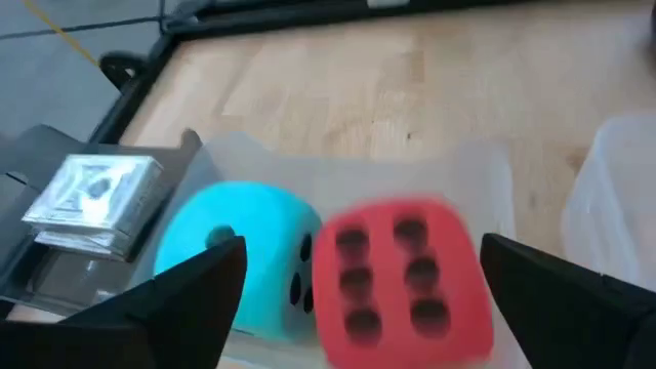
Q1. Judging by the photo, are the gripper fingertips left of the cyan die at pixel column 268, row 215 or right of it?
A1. right

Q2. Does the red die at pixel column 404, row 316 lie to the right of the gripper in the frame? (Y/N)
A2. Y

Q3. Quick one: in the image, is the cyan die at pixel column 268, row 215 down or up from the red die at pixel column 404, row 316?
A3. up

